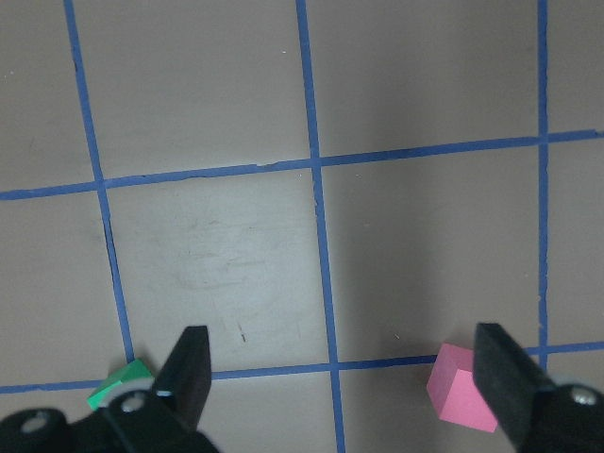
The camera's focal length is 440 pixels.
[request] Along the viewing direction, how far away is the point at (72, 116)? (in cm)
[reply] Roughly 47.1 cm.
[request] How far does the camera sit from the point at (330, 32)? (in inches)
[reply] Looks like 17.6 in.
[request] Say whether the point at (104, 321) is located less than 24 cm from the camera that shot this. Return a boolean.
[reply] false
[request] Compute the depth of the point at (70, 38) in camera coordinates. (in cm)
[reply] Depth: 45.7 cm.
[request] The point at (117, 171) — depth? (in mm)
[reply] Estimated at 481 mm.
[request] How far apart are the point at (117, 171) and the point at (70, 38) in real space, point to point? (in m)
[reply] The distance is about 0.143 m.
